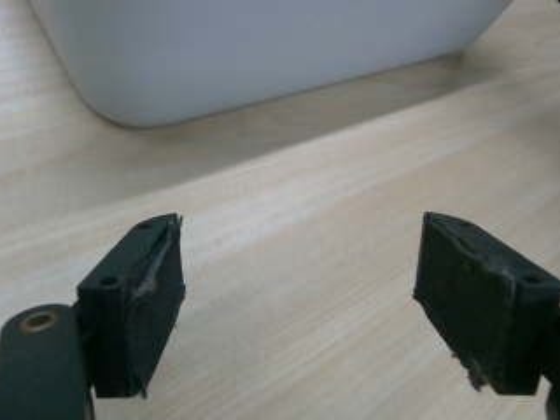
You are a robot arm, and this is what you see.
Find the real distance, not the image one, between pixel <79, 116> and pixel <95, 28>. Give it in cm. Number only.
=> 4.9
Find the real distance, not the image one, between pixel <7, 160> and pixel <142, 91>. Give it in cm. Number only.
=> 5.8
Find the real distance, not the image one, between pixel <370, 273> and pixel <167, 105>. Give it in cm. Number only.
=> 11.7
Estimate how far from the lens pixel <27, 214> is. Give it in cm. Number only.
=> 13.7
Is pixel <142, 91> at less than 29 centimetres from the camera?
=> Yes.
